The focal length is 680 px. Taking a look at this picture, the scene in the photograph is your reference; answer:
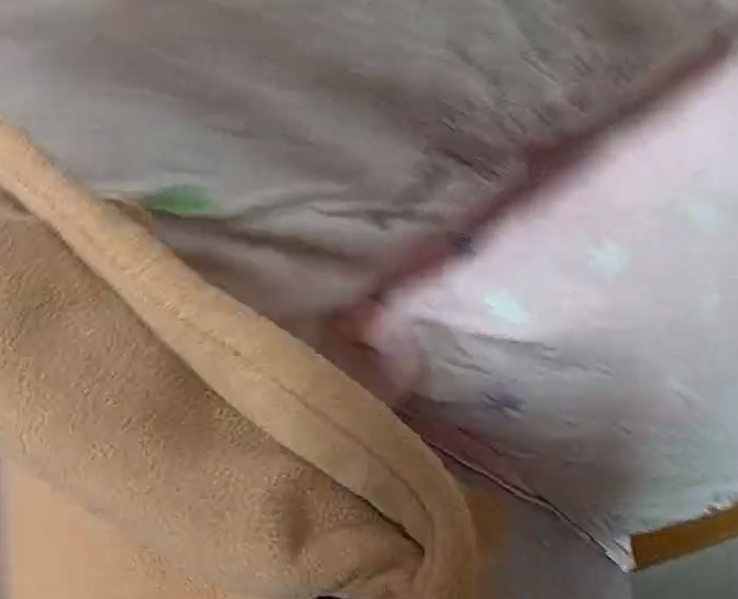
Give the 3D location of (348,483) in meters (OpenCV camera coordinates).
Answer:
(-0.003, 0.027, 0.098)

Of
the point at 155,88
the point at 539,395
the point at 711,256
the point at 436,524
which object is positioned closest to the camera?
the point at 436,524

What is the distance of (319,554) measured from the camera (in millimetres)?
98

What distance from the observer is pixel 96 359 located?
100mm

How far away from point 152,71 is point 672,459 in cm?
43.7

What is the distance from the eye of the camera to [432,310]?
358 millimetres

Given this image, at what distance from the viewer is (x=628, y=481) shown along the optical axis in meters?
0.488

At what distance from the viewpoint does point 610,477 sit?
48.0cm

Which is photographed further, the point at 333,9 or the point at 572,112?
the point at 572,112

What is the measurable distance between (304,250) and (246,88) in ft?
0.273

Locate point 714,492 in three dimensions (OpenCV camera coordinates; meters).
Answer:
(0.301, 0.158, 0.520)

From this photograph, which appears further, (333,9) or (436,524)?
(333,9)

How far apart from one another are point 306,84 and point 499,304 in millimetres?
189

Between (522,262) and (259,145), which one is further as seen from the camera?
(522,262)

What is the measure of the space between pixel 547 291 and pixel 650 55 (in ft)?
0.457

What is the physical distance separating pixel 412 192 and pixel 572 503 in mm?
374

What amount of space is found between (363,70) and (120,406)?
0.144 m

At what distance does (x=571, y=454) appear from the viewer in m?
0.451

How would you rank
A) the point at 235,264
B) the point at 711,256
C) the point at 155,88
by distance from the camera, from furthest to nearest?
the point at 711,256, the point at 235,264, the point at 155,88

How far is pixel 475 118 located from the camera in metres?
0.249

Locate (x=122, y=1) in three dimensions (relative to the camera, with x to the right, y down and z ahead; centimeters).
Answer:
(-6.2, -7.8, 15.5)

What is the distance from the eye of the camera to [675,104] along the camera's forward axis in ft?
1.073

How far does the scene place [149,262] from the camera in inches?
4.07
